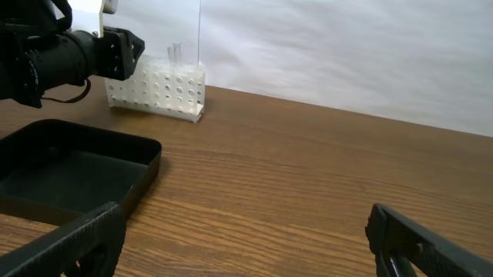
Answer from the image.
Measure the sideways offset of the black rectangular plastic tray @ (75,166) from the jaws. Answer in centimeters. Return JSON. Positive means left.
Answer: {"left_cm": 23.9}
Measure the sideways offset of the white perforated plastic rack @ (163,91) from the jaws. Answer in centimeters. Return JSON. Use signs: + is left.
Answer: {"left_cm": 15.8}
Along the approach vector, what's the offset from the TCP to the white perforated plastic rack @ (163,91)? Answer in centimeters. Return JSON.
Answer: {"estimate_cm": 37.7}
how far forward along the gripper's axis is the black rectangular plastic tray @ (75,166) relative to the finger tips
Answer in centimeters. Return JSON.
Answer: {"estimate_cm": 21.1}
